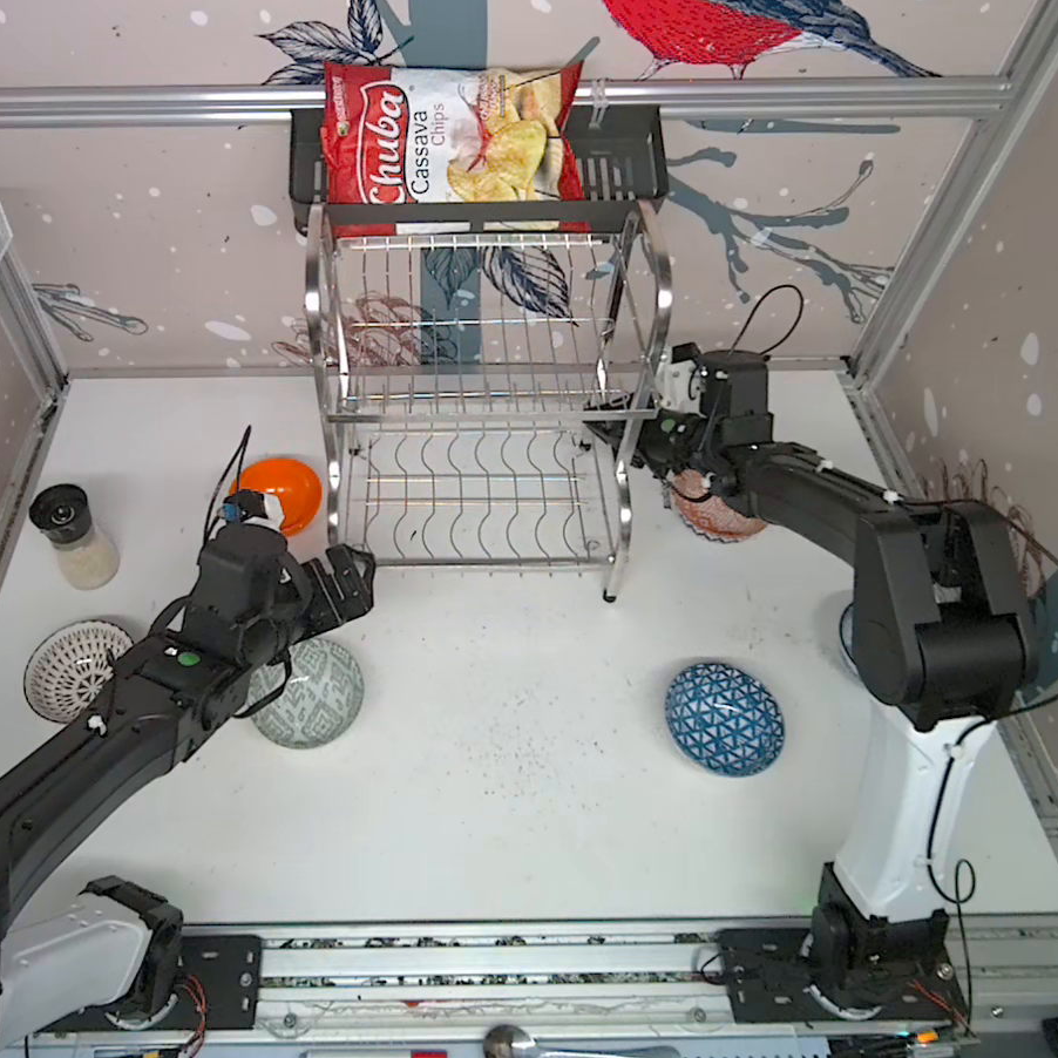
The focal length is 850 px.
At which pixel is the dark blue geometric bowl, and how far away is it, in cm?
(717, 714), 89.7 cm
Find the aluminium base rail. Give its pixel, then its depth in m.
(500, 1012), 0.731 m
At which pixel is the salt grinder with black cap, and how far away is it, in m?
(63, 513), 0.948 m
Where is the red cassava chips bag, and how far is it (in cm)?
(395, 133), 90.8 cm
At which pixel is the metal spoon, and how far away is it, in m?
(509, 1051), 0.689 m
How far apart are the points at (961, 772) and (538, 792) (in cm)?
38.7
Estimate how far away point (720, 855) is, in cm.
82.4
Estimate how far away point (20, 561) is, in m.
1.050
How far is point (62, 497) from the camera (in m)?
0.952
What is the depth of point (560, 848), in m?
0.831
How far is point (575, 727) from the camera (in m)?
0.898
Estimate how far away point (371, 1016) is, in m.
0.732
